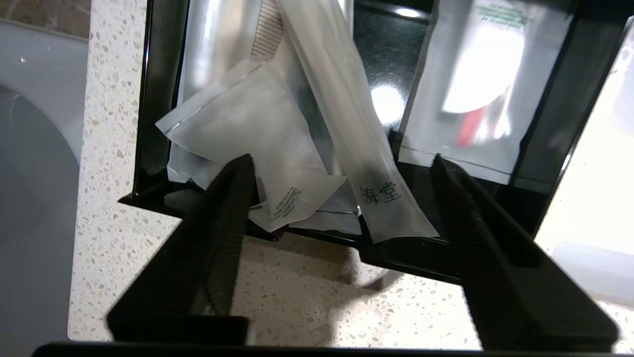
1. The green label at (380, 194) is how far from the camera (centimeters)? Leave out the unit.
15.4
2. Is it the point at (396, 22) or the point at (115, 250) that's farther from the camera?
point at (115, 250)
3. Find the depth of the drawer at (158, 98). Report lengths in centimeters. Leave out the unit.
16.4
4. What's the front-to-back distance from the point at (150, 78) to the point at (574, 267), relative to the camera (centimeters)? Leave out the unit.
5.2
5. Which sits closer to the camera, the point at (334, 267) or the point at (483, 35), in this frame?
point at (483, 35)
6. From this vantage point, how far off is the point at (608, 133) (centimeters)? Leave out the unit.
18.7
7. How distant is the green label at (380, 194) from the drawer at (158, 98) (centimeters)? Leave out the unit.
12.1
